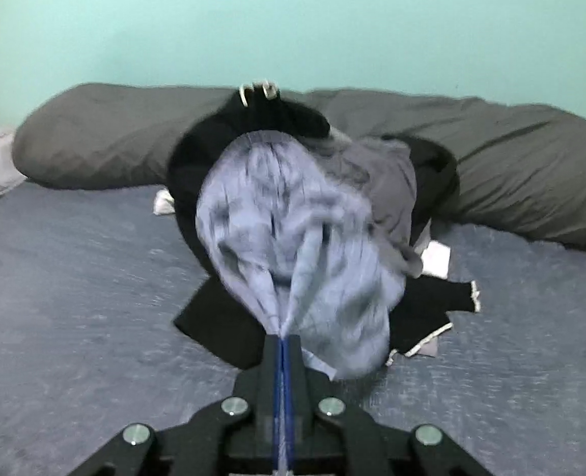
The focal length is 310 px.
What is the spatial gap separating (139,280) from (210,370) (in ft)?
0.62

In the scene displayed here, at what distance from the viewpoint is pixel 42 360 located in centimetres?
27.1

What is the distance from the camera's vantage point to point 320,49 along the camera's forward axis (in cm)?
70.0

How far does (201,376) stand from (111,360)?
4.38 inches

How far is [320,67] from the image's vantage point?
0.72m

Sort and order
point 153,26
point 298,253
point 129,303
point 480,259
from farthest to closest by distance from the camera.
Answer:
1. point 153,26
2. point 480,259
3. point 129,303
4. point 298,253

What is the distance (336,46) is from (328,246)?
0.73m

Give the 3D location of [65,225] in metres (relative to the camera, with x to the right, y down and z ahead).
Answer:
(-0.474, -0.037, 0.531)

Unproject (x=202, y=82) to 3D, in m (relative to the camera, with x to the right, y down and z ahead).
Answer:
(-0.254, -0.455, 0.799)

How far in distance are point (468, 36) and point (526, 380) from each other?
77.3 centimetres

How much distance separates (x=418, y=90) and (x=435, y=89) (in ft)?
0.15

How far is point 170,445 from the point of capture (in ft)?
0.19

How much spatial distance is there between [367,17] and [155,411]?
88.3 cm

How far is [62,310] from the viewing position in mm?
345

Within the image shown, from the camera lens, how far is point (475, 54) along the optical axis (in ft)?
1.98

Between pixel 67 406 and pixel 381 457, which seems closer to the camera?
pixel 381 457

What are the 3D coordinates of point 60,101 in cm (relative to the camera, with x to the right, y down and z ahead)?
(-67.3, -42.5, 67.3)

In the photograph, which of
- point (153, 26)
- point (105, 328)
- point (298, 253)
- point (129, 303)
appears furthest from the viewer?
point (153, 26)

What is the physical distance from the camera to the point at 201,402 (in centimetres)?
26.5

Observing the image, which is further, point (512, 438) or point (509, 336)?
point (509, 336)

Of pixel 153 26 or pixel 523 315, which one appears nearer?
pixel 523 315

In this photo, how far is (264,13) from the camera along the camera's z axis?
2.210ft

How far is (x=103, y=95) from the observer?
715mm
